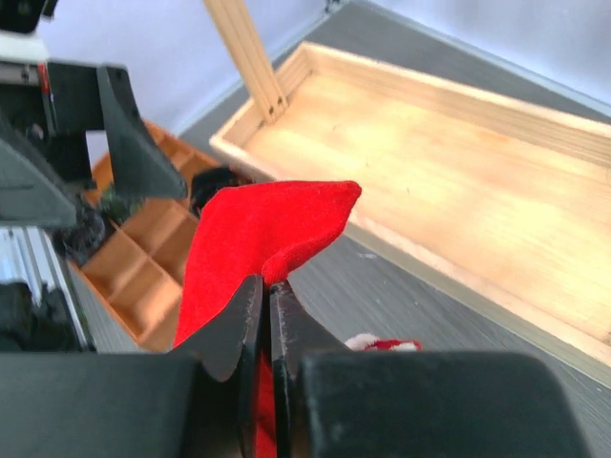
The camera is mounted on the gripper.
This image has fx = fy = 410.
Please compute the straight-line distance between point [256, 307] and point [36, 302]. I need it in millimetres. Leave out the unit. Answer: 672
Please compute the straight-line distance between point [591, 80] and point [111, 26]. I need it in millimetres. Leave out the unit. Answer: 695
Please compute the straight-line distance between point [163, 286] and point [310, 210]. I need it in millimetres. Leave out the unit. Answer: 474
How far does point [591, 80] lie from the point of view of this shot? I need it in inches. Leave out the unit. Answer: 21
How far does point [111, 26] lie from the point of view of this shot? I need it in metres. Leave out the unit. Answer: 0.65
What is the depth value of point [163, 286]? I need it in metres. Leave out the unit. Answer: 0.58
